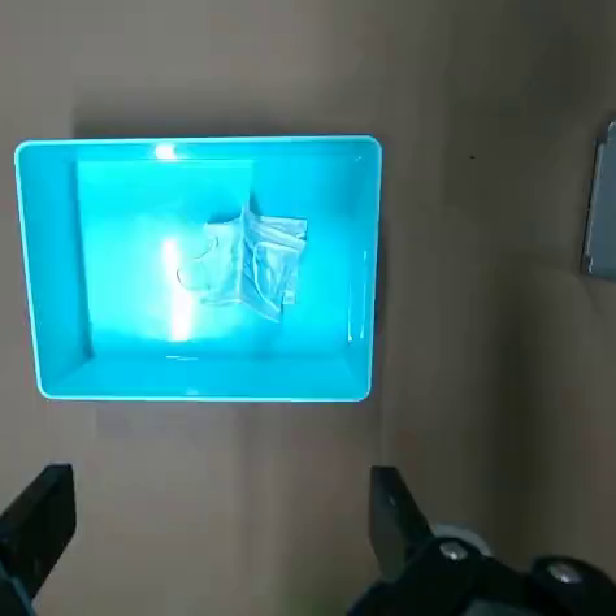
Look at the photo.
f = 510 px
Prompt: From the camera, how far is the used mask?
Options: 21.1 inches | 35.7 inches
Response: 21.1 inches

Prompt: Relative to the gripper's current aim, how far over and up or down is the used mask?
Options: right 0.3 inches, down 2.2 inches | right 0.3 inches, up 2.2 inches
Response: right 0.3 inches, up 2.2 inches

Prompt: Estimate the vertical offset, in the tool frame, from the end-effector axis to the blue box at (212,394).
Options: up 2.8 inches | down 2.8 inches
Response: down 2.8 inches

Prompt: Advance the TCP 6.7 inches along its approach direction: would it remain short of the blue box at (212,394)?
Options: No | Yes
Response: Yes

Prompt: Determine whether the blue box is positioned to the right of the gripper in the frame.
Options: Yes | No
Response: No

